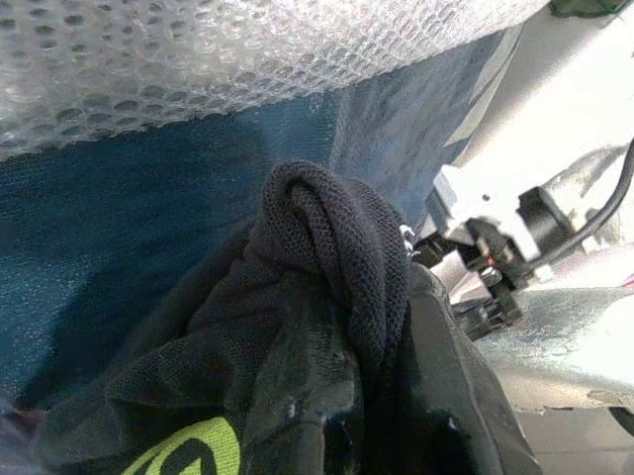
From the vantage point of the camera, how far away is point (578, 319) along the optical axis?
0.982ft

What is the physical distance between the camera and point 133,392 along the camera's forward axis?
4.56 inches

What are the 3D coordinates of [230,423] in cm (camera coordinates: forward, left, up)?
(11.1, 2.3, -5.0)

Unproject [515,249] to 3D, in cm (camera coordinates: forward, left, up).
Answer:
(26.1, -12.7, -0.7)

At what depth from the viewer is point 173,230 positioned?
230mm

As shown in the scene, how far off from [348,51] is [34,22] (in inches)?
4.95

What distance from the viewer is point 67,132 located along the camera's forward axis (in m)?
0.140

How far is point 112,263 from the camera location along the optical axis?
0.220 m

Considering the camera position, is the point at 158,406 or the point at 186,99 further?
the point at 186,99

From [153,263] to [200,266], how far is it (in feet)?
0.366

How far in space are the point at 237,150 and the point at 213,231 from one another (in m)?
0.065

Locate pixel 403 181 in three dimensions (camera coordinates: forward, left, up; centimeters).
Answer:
(44.2, -9.4, 6.1)

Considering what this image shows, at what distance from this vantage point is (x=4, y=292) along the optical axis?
0.623 ft

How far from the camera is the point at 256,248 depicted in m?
0.099

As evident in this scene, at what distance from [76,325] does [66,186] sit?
11.2 centimetres

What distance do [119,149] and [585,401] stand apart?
34.0 cm

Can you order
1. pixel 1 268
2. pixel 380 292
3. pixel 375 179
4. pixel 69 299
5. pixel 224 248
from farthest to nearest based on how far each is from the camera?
pixel 375 179, pixel 69 299, pixel 1 268, pixel 224 248, pixel 380 292

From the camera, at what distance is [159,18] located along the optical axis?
0.121 m

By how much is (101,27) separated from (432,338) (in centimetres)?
11.9

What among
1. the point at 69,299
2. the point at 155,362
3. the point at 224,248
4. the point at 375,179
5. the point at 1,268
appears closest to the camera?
the point at 155,362

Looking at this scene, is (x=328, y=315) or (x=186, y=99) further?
(x=186, y=99)

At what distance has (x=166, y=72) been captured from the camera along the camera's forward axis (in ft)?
0.455
